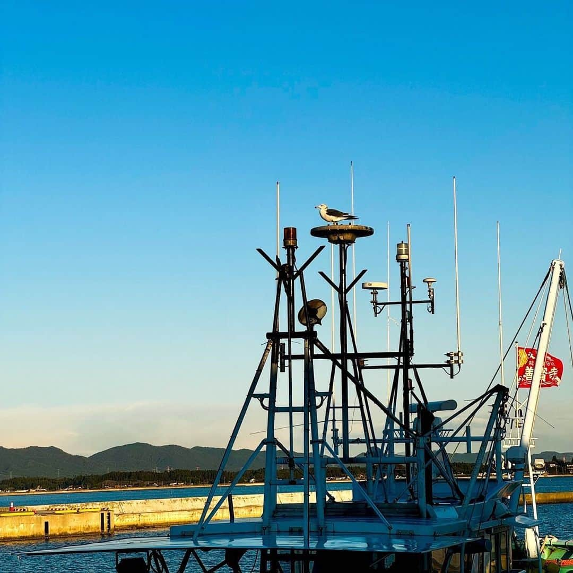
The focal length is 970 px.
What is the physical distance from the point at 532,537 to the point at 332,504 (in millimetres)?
21572

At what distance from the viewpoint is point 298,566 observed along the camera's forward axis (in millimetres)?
18750

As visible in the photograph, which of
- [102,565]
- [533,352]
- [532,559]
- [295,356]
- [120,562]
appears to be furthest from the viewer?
[102,565]

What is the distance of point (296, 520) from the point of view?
68.8 feet

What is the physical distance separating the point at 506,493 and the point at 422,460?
5.17 meters

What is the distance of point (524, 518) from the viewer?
93.9 ft

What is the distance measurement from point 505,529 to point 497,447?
212 centimetres

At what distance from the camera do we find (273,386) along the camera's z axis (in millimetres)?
21375

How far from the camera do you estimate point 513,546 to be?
3394 cm

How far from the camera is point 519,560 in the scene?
108 ft

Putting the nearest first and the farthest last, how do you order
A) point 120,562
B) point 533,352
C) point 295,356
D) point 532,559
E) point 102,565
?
point 120,562, point 295,356, point 532,559, point 533,352, point 102,565

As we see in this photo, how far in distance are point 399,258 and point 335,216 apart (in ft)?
23.9

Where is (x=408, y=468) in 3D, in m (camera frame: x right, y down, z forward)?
(3.59, 5.36, 28.70)

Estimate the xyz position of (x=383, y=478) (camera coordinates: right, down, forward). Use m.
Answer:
(2.72, 5.40, 27.30)

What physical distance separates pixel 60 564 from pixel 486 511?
184 ft

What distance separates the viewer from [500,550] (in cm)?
2377

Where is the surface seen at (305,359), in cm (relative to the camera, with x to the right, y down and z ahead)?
(41, 159, 2116)

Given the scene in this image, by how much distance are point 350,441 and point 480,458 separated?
140 inches

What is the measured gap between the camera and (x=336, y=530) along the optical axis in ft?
66.3

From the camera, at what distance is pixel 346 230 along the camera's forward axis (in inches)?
941

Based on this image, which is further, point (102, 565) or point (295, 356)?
point (102, 565)

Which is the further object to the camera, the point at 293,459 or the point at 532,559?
the point at 532,559
